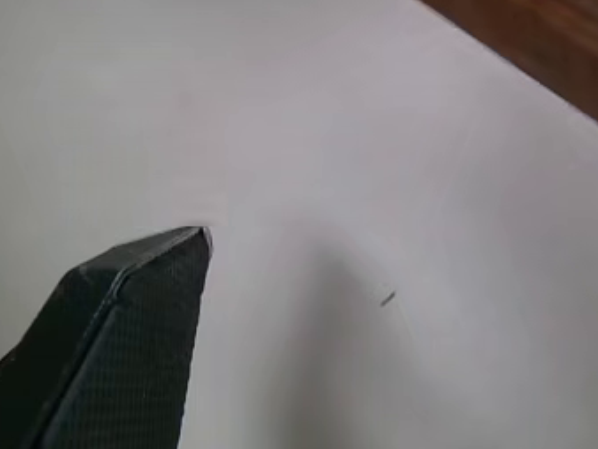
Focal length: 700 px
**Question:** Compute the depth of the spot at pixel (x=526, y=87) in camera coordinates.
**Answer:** Maybe 16.3 cm.

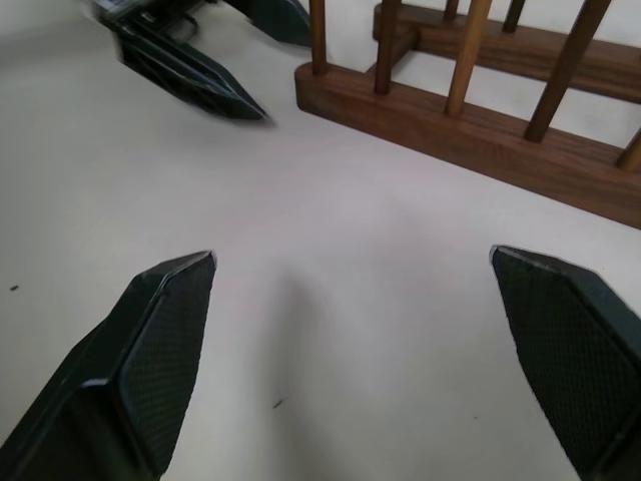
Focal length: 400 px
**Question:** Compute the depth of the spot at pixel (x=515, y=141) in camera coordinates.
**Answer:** Maybe 17.0 cm.

